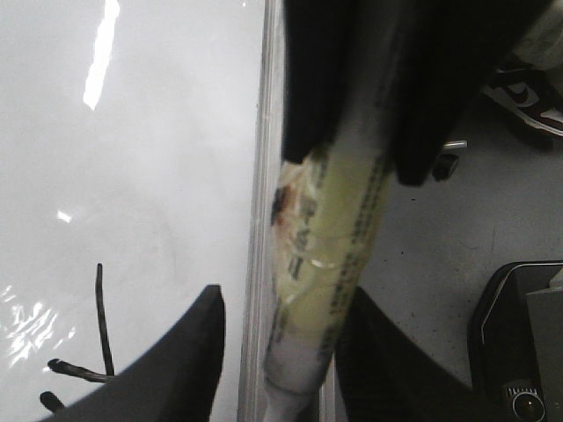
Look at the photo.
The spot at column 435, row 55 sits 0.069 metres from the camera.
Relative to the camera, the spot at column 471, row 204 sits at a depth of 1.056 metres.
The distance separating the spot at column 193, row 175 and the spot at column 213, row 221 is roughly 0.028 metres.
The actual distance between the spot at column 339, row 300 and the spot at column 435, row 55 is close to 0.051 metres.
